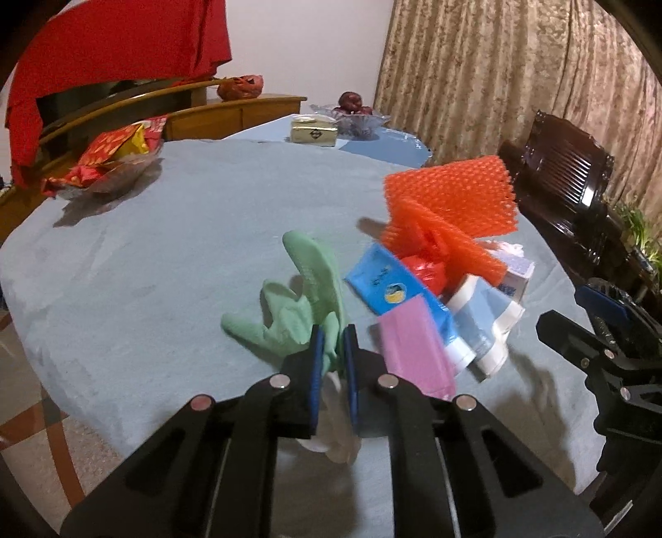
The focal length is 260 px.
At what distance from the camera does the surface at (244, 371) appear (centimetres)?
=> 16.5 cm
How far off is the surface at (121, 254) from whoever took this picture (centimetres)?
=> 23.4 cm
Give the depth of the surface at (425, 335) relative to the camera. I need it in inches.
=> 6.5 in
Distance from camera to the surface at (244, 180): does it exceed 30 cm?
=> yes
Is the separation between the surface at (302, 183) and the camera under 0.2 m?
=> no
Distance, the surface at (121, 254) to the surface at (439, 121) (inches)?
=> 95.2 in
